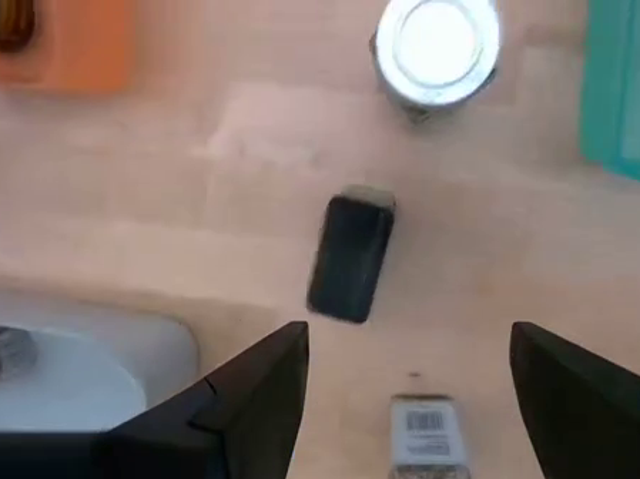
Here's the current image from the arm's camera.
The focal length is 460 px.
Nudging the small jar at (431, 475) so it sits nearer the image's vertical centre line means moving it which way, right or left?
Left.
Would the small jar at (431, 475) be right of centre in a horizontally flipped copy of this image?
No.
